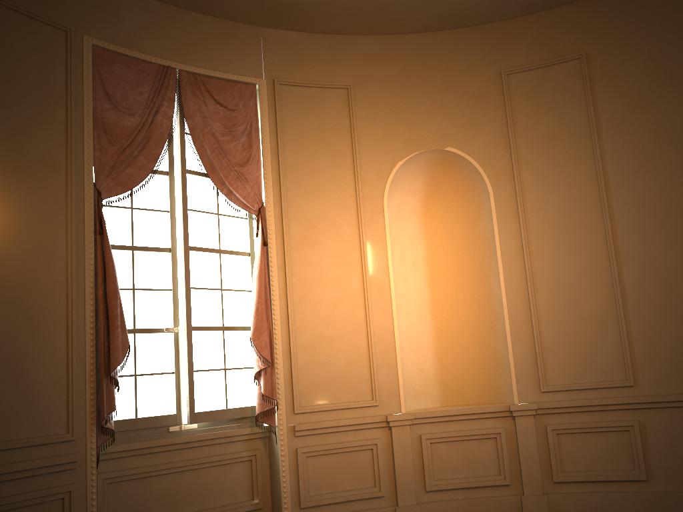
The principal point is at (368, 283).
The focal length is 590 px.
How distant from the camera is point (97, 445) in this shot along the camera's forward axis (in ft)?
12.5

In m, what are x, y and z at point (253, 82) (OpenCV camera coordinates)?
(-0.97, -1.69, 4.98)

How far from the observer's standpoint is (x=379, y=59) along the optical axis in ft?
17.5

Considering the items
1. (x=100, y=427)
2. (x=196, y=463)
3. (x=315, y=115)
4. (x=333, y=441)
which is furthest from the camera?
(x=315, y=115)

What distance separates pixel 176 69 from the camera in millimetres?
4667

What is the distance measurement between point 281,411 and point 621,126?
358 centimetres

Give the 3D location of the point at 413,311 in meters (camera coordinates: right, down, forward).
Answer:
(0.40, 0.25, 5.37)

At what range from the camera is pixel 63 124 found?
399 centimetres

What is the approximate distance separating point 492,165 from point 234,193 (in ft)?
7.28

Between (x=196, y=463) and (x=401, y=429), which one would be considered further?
(x=401, y=429)

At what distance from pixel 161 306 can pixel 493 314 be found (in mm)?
2759

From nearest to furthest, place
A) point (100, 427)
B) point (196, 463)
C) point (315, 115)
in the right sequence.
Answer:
point (100, 427), point (196, 463), point (315, 115)

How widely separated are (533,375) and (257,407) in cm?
224

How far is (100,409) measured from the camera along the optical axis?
395cm

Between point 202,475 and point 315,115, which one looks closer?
point 202,475

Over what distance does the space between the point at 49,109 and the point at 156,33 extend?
114cm

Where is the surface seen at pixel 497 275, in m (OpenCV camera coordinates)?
(1.11, -0.07, 5.10)

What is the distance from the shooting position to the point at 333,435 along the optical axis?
4714mm

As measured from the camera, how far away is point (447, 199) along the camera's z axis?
5.58 meters

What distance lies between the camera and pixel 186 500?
4336 mm

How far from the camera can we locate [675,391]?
4479 millimetres

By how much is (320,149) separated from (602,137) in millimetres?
2364

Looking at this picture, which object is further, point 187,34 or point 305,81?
point 305,81
